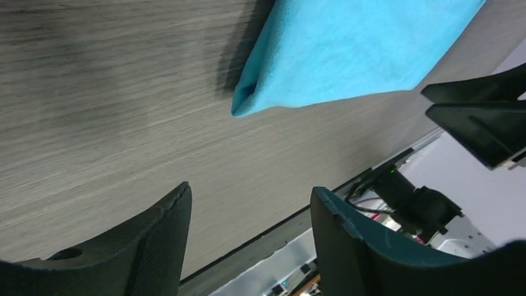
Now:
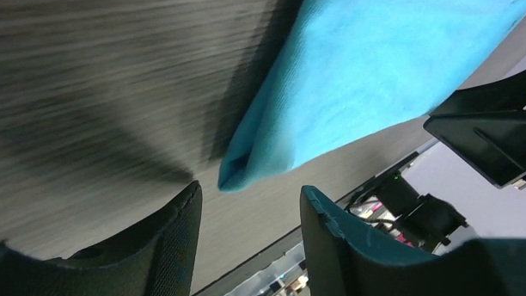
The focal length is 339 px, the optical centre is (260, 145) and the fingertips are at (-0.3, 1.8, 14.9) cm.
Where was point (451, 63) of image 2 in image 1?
[431, 32]
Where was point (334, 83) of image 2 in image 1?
[327, 20]
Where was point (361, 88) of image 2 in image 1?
[350, 35]
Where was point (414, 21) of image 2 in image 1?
out of view
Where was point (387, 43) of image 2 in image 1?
out of view
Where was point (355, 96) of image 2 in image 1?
[345, 43]
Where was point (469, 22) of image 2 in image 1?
out of view
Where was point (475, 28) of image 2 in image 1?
out of view
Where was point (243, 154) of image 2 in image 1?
[253, 82]
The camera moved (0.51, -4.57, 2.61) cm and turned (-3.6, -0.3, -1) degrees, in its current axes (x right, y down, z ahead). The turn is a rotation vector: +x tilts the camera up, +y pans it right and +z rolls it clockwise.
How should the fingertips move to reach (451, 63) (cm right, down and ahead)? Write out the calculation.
Match in image 1: (431, 32)
Lens distortion: small
With the camera's turn undone = (431, 32) rotated by (3.6, 0.3, 1) degrees = (439, 11)
Parallax in y = 11 − 63 = -52 px
Pixels from centre = 11 − 145 = -134 px
Depth = (focal length × move down − pixels from centre × move ahead) ÷ parallax = (339 × (-4.57) − (-134) × 2.61) ÷ (-52) = (-1549.23 − (-349.74)) ÷ (-52) = -1199.49 ÷ (-52) = 23.1 cm
Right of the camera ≈ 13.2 cm
Down from the camera ≈ -5.7 cm
Offset = (right, down, depth) − fingertips = (13.2, -5.7, 23.1) − (-0.3, 1.8, 14.9) = (13.5, -7.5, 8.2) cm
Between the fingers? no
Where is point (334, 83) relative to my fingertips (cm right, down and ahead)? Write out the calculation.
Match in image 1: (327, 20)
Lens distortion: small
With the camera's turn undone = (327, 20) rotated by (3.6, 0.3, 1) degrees = (333, -4)
Parallax in y = -4 − 83 = -87 px
Pixels from centre = -4 − 145 = -149 px
Depth = (focal length × move down − pixels from centre × move ahead) ÷ parallax = (339 × (-4.57) − (-149) × 2.61) ÷ (-87) = (-1549.23 − (-388.89)) ÷ (-87) = -1160.34 ÷ (-87) = 13.3 cm
Right of the camera = (x − centre x) × depth ÷ focal length = (334 − 260) × 13.3 ÷ 339 = 2.9 cm
Down from the camera = (y − centre y) × depth ÷ focal length = (83 − 145) × 13.3 ÷ 339 = -2.4 cm
Offset = (right, down, depth) − fingertips = (2.9, -2.4, 13.3) − (-0.3, 1.8, 14.9) = (3.2, -4.2, -1.6) cm
Between the fingers? no
